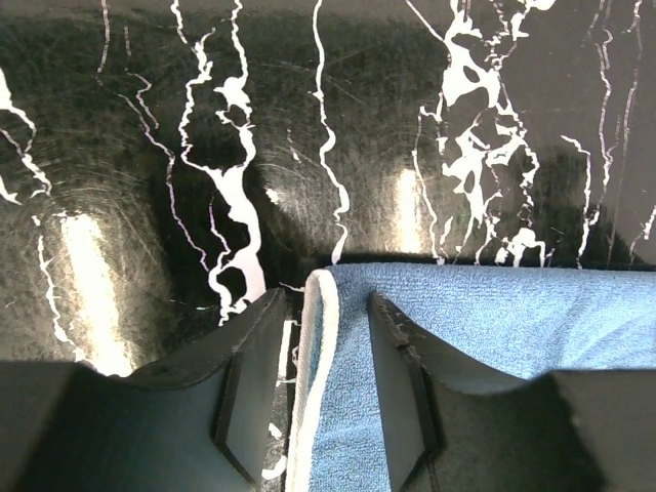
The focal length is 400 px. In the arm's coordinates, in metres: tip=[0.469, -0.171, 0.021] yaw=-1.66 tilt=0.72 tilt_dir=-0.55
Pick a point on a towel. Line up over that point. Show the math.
Towel: pixel (529, 322)
Where the gripper would land: (324, 301)
Error right in the image ≈ 0.099 m
Error up in the image ≈ -0.021 m
Image right, in the arm's axes = (cos(yaw), sin(yaw)) = (cos(-1.66), sin(-1.66)) = (-0.089, -0.996)
Image up, in the arm's axes = (-sin(yaw), cos(yaw)) = (0.996, -0.089)
Move = error right × image right + error up × image up = 0.099 × (-0.089, -0.996) + (-0.021) × (0.996, -0.089) = (-0.030, -0.097) m
Target = tip + move = (0.469, -0.171) + (-0.030, -0.097) = (0.439, -0.268) m
Length of the move = √((-0.030)² + (-0.097)²) = 0.102 m
Lined up before moving (within 0.02 m)? 0.102 ≥ 0.02, so no
